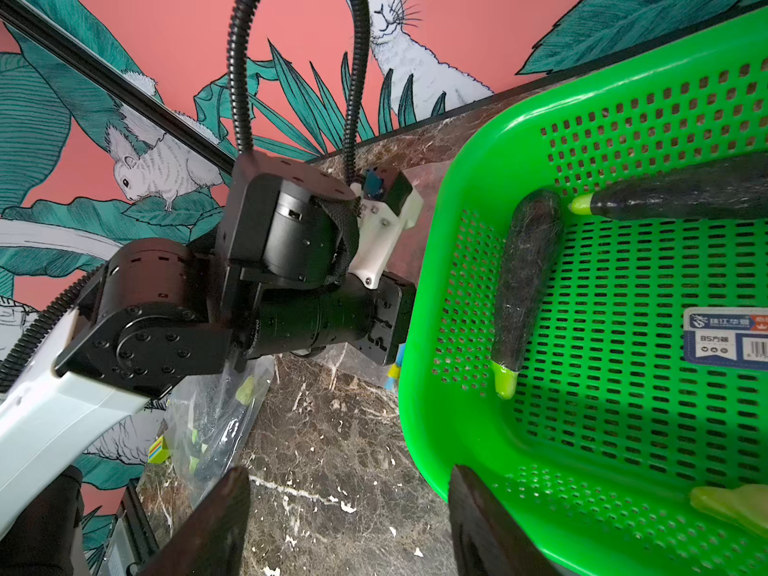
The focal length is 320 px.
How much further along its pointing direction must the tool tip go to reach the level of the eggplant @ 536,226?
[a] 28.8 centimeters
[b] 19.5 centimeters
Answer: b
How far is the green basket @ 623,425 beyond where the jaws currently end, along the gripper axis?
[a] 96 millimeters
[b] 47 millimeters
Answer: a
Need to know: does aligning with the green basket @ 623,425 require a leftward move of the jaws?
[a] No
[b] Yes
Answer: a
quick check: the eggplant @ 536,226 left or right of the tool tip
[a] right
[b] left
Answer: a
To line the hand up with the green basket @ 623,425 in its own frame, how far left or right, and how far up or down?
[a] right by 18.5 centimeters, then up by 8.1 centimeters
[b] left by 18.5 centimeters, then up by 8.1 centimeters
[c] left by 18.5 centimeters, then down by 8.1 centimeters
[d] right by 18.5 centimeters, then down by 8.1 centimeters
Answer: d
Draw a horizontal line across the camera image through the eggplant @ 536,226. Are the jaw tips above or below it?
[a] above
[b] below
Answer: b
